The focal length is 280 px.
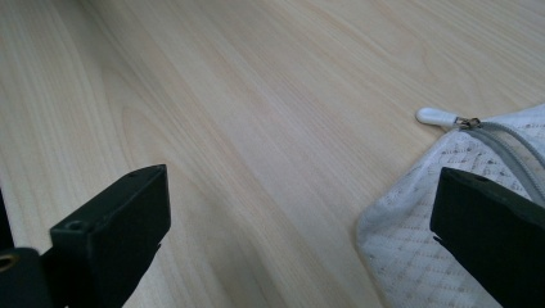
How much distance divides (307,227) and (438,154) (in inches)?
2.99

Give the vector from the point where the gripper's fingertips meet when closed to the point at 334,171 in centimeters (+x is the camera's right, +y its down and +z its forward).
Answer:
(2.3, 0.2, 2.9)

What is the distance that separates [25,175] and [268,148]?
0.407 ft

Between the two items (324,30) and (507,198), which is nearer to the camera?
(507,198)

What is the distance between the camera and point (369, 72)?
0.578 ft

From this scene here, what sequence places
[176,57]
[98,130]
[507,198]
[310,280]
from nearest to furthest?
1. [507,198]
2. [310,280]
3. [98,130]
4. [176,57]

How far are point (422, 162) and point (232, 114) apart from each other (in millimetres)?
103

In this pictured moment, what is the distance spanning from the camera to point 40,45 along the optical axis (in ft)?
0.62

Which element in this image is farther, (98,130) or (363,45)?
(363,45)

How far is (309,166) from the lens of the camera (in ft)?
0.47

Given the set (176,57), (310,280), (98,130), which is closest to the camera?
(310,280)

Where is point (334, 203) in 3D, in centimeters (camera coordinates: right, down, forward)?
(3.0, 2.4, 13.3)

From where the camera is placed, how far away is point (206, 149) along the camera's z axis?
0.15 metres

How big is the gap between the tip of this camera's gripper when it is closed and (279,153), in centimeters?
3.5

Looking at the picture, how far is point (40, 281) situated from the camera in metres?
0.05

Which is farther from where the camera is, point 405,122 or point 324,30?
point 324,30

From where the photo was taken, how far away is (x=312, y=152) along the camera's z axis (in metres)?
0.15

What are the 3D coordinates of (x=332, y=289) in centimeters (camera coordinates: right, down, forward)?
(2.5, 5.6, 11.4)

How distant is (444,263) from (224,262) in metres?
0.09

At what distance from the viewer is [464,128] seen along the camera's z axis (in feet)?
0.47

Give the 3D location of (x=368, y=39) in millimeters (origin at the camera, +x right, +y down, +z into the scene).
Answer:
(66, -79, 192)

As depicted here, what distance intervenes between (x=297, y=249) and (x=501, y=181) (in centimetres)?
9.6

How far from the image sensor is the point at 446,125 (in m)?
0.15

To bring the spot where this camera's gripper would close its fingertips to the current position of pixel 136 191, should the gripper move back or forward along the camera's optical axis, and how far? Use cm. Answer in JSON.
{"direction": "back", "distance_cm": 4.2}

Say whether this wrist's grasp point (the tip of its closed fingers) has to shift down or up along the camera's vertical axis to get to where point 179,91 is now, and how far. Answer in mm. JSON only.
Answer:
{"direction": "up", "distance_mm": 44}

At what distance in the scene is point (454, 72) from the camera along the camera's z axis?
0.578ft
